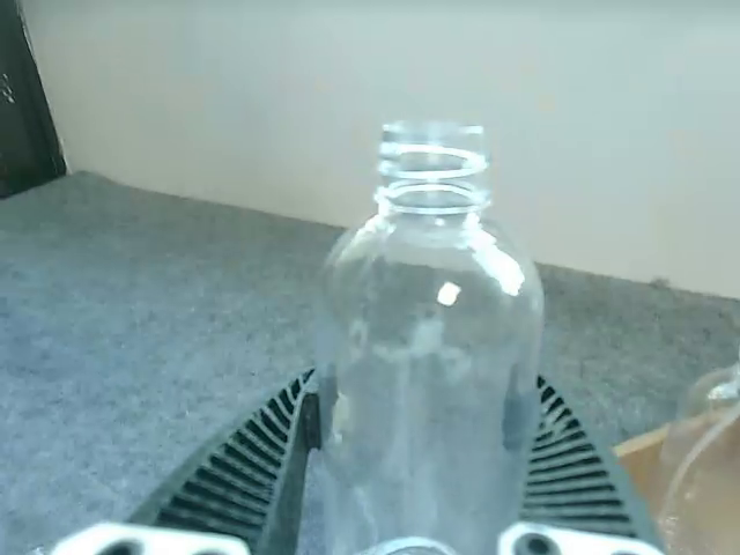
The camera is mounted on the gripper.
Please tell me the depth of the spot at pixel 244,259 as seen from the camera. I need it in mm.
The picture puts the spot at pixel 244,259 at a depth of 488 millimetres.
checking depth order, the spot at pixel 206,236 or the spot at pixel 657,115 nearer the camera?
Between the spot at pixel 206,236 and the spot at pixel 657,115, the one closer to the camera is the spot at pixel 657,115.
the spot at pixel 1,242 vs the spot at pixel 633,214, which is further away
In this photo, of the spot at pixel 1,242 and the spot at pixel 633,214, the more distant one is the spot at pixel 1,242.
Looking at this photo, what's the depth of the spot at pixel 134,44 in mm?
The depth at the spot at pixel 134,44 is 581 millimetres.
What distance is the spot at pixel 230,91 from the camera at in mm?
From the viewpoint of this photo, the spot at pixel 230,91 is 549 millimetres away.
